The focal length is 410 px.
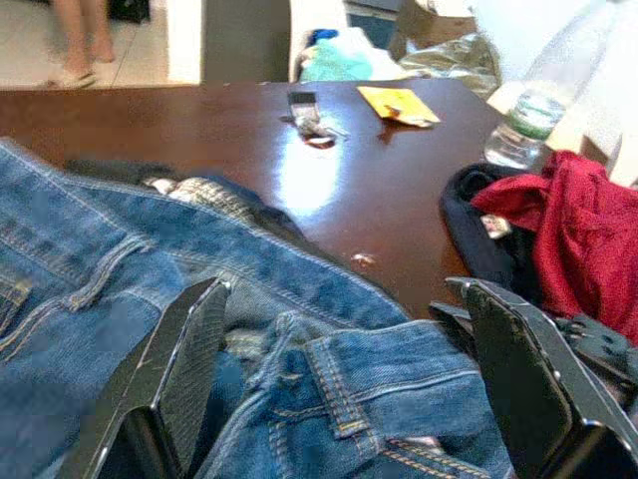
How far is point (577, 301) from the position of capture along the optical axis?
0.427 metres

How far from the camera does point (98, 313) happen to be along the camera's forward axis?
19.1 cm

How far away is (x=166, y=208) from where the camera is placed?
24.6 centimetres

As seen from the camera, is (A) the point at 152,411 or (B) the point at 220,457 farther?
(B) the point at 220,457

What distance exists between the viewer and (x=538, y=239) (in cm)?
46.5

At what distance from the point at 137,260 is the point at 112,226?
0.108 ft

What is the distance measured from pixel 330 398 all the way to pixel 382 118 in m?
0.625

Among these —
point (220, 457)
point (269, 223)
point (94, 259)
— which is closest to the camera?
point (220, 457)

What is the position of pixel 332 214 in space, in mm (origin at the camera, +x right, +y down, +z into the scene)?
(13, -33, 513)

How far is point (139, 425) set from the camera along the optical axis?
6.6 centimetres

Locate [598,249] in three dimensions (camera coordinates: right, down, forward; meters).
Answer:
(0.287, 0.010, 0.426)

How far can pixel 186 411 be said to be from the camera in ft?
0.259

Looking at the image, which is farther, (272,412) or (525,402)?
(272,412)

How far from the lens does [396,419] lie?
19.0cm

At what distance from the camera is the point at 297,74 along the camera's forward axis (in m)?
1.249

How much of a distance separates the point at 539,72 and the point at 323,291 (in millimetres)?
584

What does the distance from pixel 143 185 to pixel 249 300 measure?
0.115 meters

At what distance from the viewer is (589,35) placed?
0.546 m

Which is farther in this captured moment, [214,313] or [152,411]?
[214,313]

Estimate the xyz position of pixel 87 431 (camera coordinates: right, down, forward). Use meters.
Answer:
(-0.036, 0.030, 0.064)

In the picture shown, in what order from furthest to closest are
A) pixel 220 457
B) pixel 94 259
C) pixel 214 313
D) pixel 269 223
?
pixel 269 223, pixel 94 259, pixel 220 457, pixel 214 313

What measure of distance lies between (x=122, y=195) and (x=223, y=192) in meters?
0.064

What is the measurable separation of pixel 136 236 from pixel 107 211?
2.8 centimetres
